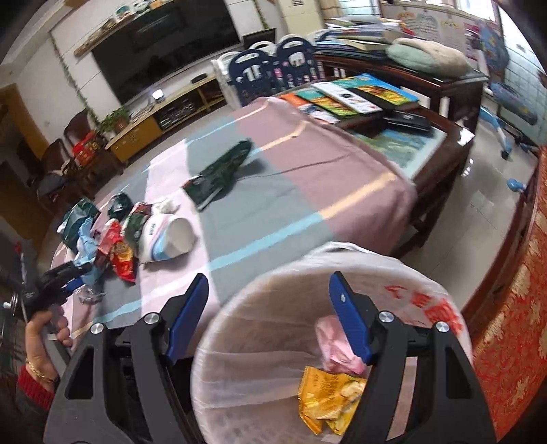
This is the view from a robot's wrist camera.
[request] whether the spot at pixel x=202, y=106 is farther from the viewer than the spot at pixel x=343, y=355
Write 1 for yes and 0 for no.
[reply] 1
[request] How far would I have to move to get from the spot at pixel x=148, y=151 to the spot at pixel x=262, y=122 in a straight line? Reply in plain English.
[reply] distance from the spot at pixel x=148, y=151 to the spot at pixel x=262, y=122 is roughly 220.6 cm
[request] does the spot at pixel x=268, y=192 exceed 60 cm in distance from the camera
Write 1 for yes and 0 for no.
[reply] 0
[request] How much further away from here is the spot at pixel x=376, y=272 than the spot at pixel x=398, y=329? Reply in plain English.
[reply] How much farther the spot at pixel x=376, y=272 is than the spot at pixel x=398, y=329 from the camera: 13.1 cm.
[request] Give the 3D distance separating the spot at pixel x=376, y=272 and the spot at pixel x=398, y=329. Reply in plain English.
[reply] A string stretched from the spot at pixel x=376, y=272 to the spot at pixel x=398, y=329 would measure 14.4 cm.
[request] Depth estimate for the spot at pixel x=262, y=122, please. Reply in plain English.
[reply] The photo places the spot at pixel x=262, y=122 at a depth of 46.8 cm.
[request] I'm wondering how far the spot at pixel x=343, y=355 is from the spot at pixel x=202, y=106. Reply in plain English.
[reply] The Euclidean distance from the spot at pixel x=202, y=106 to the spot at pixel x=343, y=355 measures 249.9 cm.
